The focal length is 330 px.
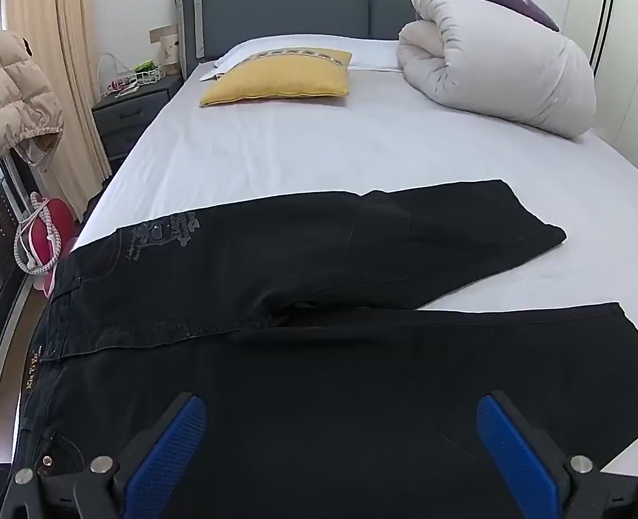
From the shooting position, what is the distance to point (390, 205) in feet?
1.520

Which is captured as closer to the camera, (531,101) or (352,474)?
(352,474)

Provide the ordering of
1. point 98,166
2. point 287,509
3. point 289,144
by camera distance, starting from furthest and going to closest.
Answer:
point 98,166 > point 289,144 > point 287,509

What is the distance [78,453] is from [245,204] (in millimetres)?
372

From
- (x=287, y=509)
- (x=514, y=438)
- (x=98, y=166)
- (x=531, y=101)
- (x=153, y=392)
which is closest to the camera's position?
(x=514, y=438)

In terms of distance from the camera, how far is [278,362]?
284 millimetres

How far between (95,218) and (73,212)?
115.7cm

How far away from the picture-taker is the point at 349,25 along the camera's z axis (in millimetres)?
1493

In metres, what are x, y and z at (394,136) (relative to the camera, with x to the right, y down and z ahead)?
(0.160, -0.269, 0.671)

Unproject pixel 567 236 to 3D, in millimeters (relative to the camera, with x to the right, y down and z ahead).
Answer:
(423, -53, 450)

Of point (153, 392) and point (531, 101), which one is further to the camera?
point (531, 101)

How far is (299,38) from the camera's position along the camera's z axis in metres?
1.358

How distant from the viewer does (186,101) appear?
0.897m

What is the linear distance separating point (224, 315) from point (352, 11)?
1.831 m

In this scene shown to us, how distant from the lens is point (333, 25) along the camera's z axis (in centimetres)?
148.5

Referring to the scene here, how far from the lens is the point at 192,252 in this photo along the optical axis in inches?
15.18

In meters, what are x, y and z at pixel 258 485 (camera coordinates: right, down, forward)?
(-0.049, 0.169, 0.206)

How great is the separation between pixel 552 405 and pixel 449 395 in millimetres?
117

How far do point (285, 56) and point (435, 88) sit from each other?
474 millimetres

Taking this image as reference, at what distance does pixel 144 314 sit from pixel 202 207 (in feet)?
0.673

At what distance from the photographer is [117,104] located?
4.430ft

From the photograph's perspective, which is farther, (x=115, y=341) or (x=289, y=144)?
(x=289, y=144)

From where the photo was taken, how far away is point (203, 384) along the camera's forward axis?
26.5 centimetres
